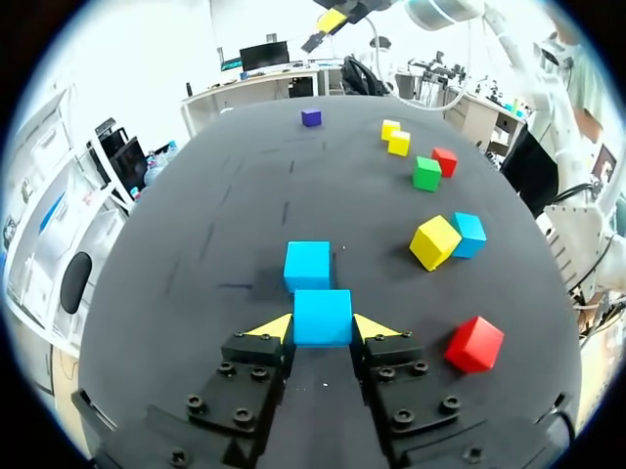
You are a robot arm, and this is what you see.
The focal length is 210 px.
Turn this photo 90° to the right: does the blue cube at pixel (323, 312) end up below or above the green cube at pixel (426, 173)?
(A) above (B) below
A
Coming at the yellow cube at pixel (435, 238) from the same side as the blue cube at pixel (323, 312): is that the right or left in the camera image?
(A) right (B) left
B
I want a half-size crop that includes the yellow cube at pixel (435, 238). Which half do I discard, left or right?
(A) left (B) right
A
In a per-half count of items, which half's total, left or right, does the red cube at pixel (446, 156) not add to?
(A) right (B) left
B
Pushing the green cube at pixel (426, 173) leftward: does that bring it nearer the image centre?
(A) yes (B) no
A
